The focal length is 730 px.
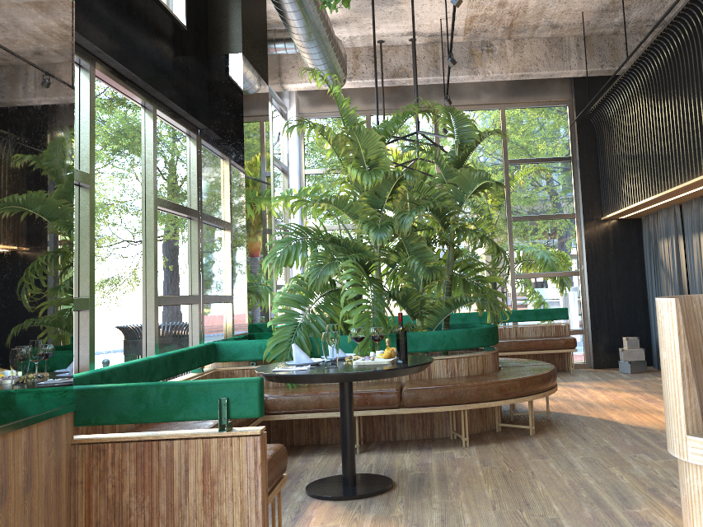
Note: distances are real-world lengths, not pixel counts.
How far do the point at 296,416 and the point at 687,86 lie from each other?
4.48 meters

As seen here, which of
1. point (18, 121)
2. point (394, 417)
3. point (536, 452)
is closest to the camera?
point (18, 121)

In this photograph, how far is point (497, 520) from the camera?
3.76 metres

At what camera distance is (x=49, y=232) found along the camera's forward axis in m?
3.06

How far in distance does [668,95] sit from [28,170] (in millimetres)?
5991

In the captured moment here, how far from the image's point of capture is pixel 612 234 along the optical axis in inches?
386

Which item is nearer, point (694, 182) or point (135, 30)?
point (135, 30)

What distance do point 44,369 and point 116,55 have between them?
2205 millimetres

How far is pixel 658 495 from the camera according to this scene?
3952 mm

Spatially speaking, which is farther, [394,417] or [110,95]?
[394,417]

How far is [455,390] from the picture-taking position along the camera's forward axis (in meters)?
5.44

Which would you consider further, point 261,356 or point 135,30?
point 261,356

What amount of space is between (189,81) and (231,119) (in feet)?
1.85

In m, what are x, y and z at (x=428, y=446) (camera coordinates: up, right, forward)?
(-1.38, 0.59, 5.61)

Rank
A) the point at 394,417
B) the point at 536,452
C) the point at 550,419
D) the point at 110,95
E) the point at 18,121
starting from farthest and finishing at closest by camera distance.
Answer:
the point at 550,419, the point at 394,417, the point at 536,452, the point at 110,95, the point at 18,121

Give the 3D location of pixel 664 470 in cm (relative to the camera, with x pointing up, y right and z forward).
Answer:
(-128, 193, 444)

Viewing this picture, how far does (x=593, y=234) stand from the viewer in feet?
32.3

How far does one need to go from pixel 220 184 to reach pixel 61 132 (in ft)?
10.2

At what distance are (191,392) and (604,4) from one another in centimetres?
718

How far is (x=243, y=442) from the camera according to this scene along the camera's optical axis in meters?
3.13

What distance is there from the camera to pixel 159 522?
316cm

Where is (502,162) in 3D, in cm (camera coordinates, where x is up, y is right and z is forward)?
(144, 215, 1023)

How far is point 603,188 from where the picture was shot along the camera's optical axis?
9.71 metres
